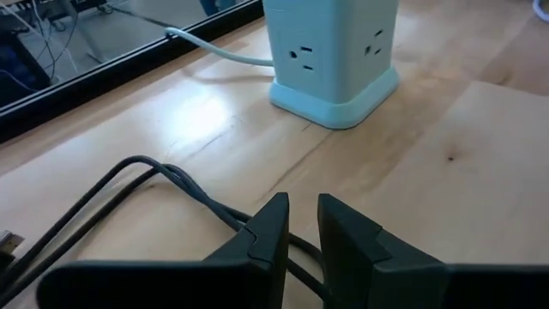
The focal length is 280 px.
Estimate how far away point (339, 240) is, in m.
0.076
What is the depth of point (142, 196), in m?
0.173
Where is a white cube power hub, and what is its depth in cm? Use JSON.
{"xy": [330, 34], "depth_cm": 15.6}
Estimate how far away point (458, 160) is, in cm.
15.6
